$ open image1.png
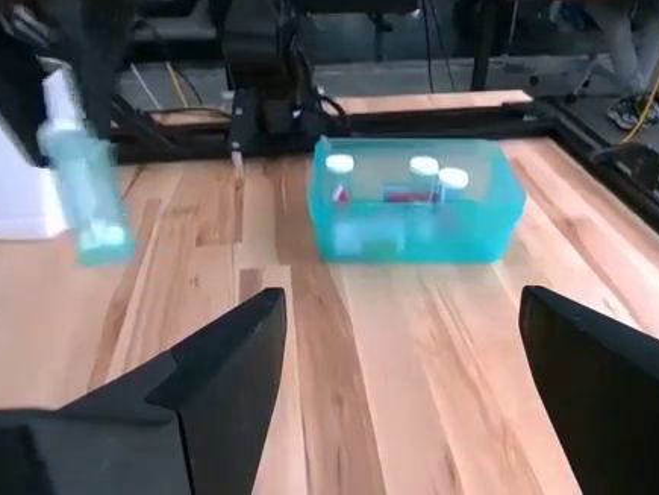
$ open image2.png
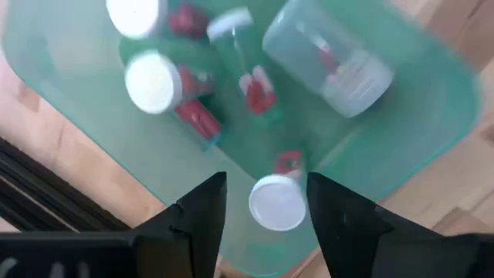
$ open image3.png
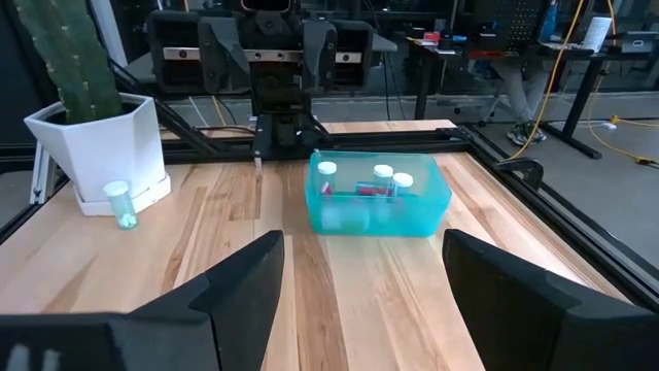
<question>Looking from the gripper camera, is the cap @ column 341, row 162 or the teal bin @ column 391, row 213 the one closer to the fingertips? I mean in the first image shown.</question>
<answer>the teal bin</answer>
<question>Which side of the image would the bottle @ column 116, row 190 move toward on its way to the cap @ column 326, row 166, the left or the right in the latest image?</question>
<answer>right</answer>
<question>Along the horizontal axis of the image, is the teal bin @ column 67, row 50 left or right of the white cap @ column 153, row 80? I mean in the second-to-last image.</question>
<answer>left</answer>
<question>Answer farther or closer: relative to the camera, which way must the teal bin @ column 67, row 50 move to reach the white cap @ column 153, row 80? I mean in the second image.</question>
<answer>closer</answer>
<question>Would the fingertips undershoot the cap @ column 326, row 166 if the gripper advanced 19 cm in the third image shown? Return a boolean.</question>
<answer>true</answer>
